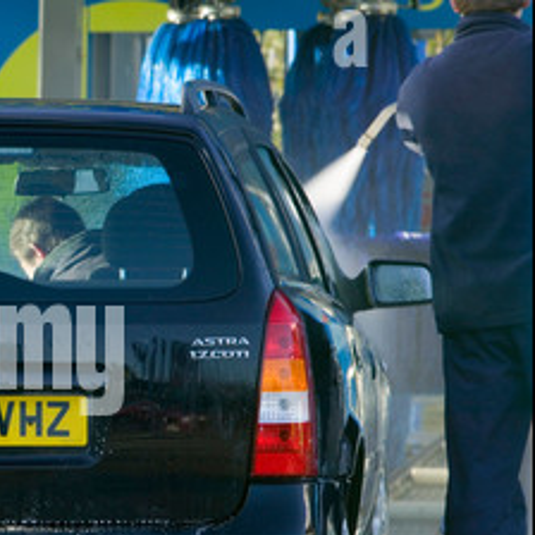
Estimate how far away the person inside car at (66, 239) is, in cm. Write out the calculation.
Edge pixels: (8, 240), (101, 240)
True size ≈ 24.5 cm
Apparent size = 101 − 8 = 93 px
Focal length ≈ 5290 px
Depth = focal length × true size / apparent size = 5290 × 24.5 / 93 = 1393.6 cm
